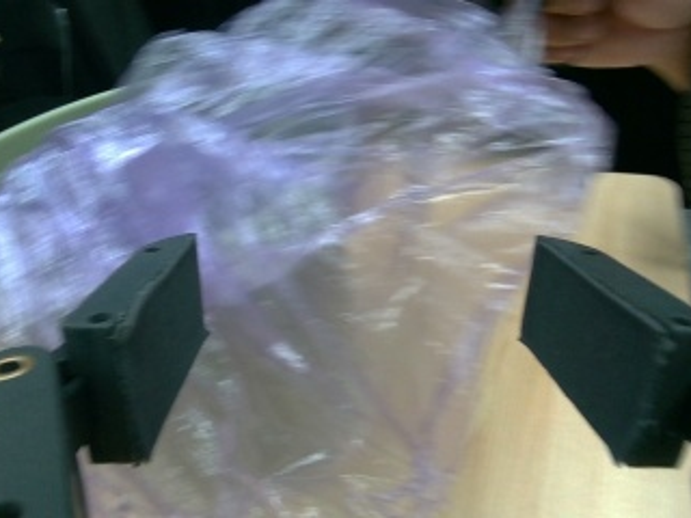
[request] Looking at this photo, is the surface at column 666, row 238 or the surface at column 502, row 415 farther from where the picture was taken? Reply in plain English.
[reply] The surface at column 666, row 238, by depth.
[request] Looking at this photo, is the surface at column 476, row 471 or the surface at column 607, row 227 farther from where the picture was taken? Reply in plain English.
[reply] The surface at column 607, row 227, by depth.
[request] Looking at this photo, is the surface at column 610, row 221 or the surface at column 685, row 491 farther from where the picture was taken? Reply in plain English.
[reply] The surface at column 610, row 221, by depth.
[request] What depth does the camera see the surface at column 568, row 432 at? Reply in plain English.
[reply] The surface at column 568, row 432 sits about 0.29 m away.
